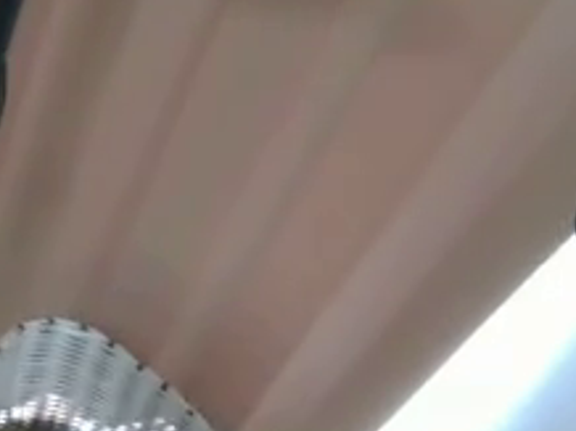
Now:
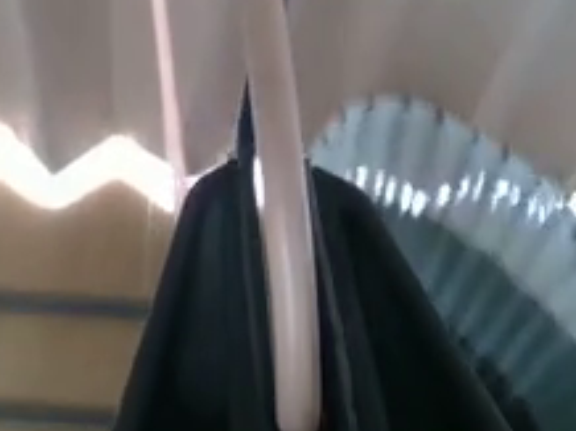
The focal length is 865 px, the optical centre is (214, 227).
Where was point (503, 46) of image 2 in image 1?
[190, 299]
